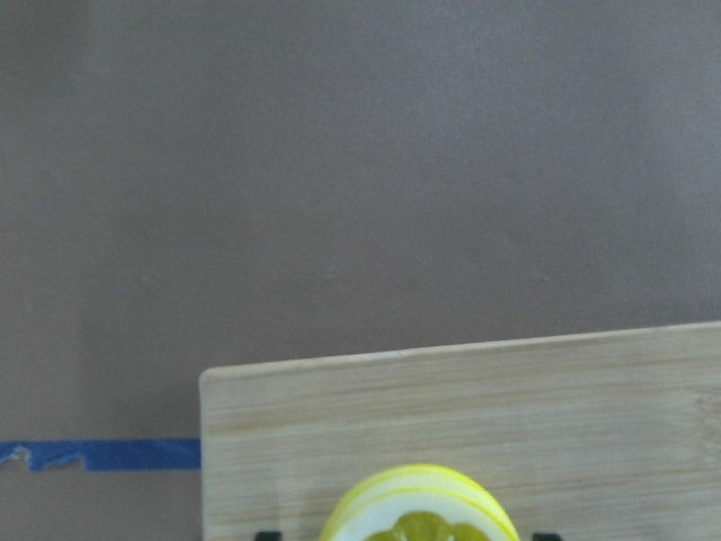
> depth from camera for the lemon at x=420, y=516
5.3 inches
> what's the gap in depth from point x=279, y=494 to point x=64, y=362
1.0 inches
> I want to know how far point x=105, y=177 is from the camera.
7.8 inches
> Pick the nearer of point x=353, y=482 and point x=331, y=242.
Point x=353, y=482
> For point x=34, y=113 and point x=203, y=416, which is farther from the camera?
Point x=34, y=113
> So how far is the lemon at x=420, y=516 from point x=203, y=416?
2.9 inches
